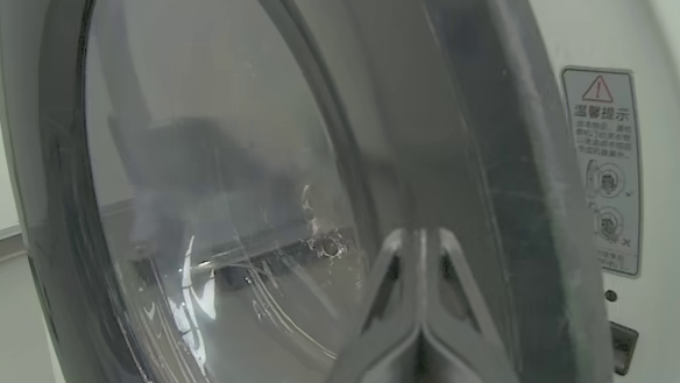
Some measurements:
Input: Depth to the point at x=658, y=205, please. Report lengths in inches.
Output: 7.1 inches.
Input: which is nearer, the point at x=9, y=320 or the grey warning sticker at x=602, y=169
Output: The grey warning sticker at x=602, y=169.
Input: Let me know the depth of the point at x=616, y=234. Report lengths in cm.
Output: 18.5 centimetres.
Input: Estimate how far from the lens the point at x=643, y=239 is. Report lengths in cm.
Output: 18.7 centimetres.
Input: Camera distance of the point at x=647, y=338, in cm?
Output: 19.0 centimetres.
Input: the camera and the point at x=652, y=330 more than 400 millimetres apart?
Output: No.
